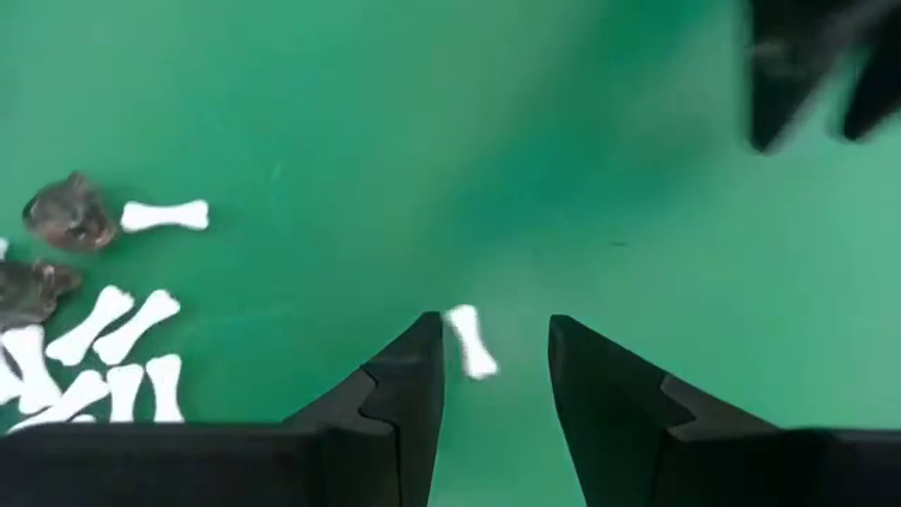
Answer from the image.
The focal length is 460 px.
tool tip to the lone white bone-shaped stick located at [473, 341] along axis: 4.7 cm.
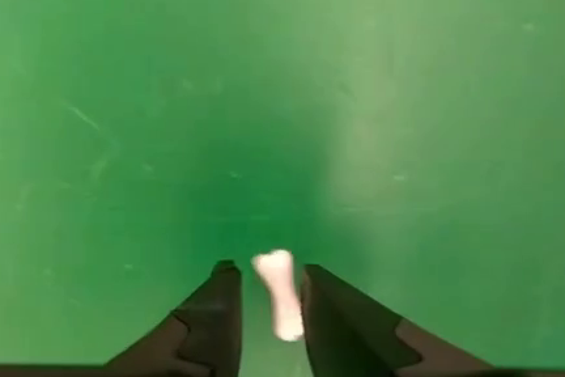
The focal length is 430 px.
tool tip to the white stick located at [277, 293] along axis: 2.0 cm.
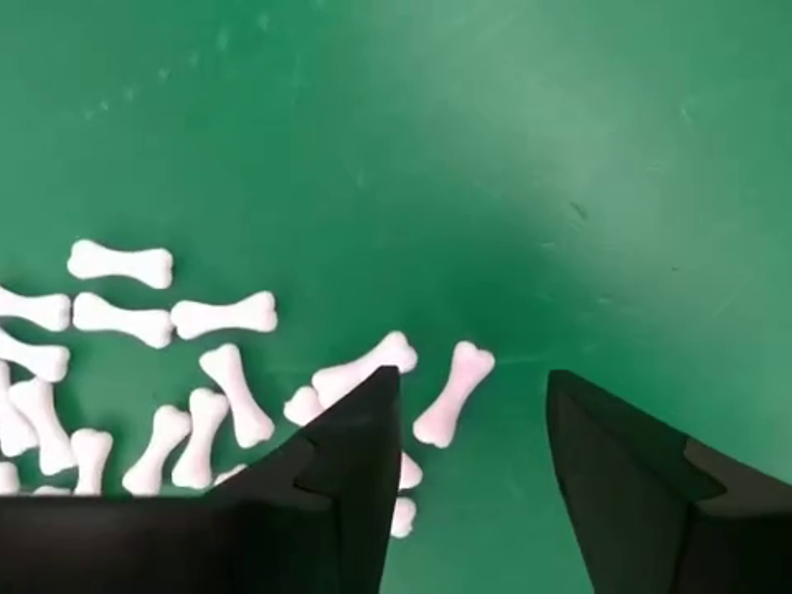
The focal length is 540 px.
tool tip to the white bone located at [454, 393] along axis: 1.1 cm.
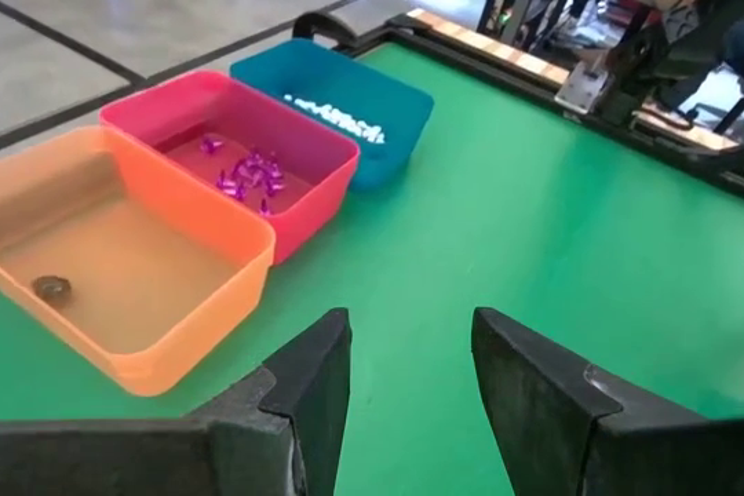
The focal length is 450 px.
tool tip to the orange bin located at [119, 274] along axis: 22.1 cm.
